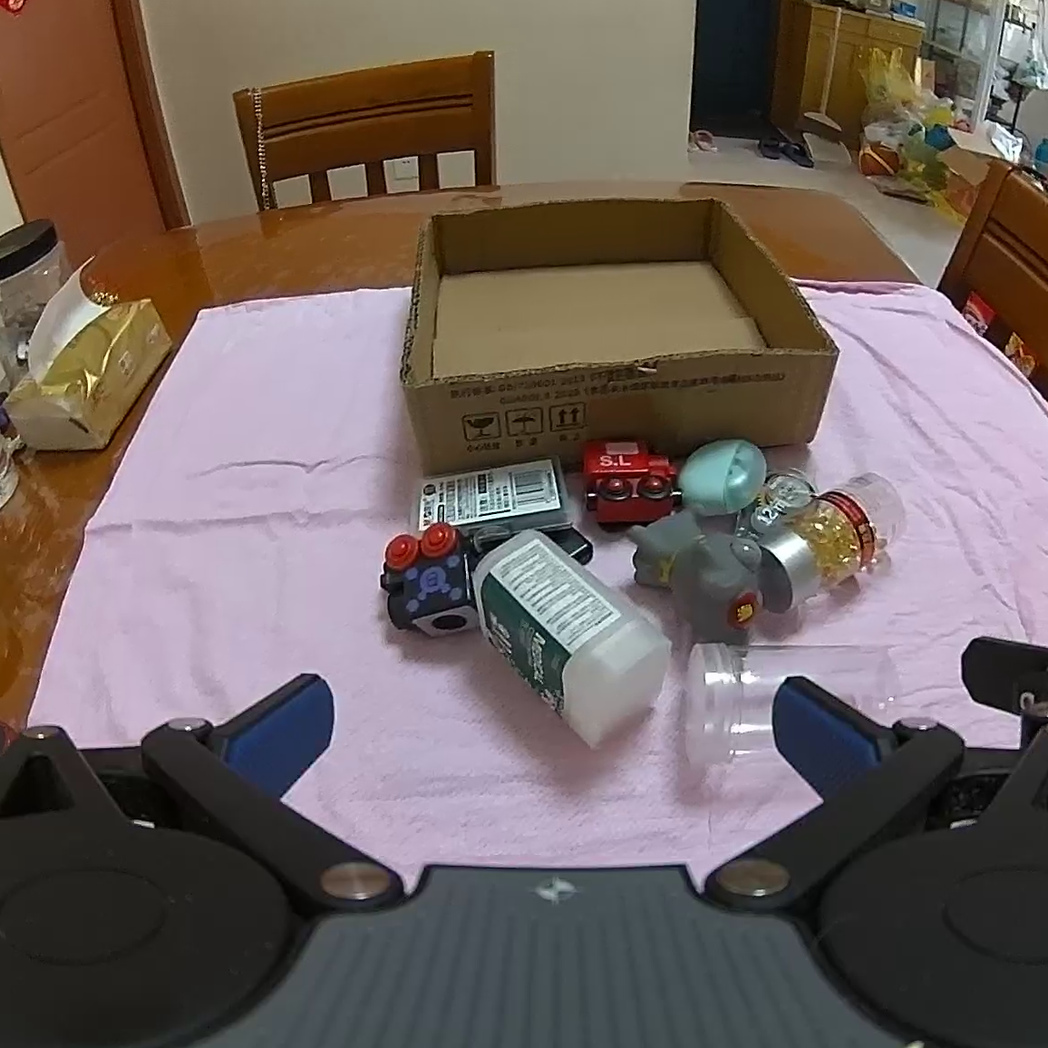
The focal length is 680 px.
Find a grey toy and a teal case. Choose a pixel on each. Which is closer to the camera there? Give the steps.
Grey toy: pixel (707, 575), depth ≈ 29.1 cm
Teal case: pixel (721, 475), depth ≈ 36.1 cm
Compare the depths: 29.1 < 36.1
Answer: grey toy
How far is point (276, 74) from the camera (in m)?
1.692
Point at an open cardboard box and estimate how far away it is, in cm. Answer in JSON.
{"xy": [616, 421], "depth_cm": 37.7}
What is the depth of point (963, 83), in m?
2.847
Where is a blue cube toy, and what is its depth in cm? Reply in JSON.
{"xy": [431, 579], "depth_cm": 31.5}
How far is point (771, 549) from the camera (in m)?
0.312
